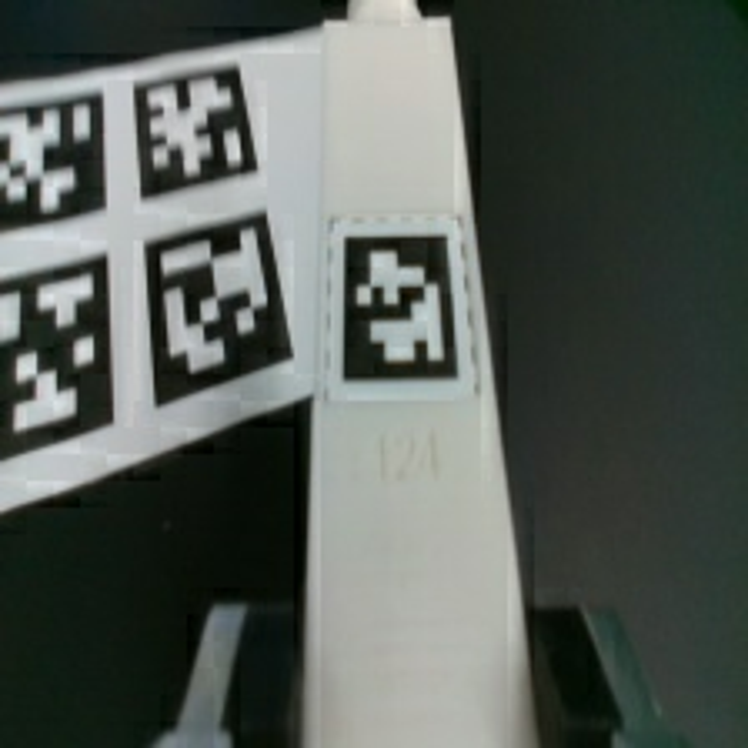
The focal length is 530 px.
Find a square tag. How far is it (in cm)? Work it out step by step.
Position in the image: (215, 295)
Opposite edges: (152, 319), (280, 296)
Span in the image = √((280 − 152)² + (319 − 296)²) = 130 px
Real span ≈ 4.7 cm
Depth = focal length × real span / span in the image = 530 × 4.7 / 130 = 19.2 cm
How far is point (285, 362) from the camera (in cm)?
19.4
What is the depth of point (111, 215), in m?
0.213
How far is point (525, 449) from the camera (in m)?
0.190
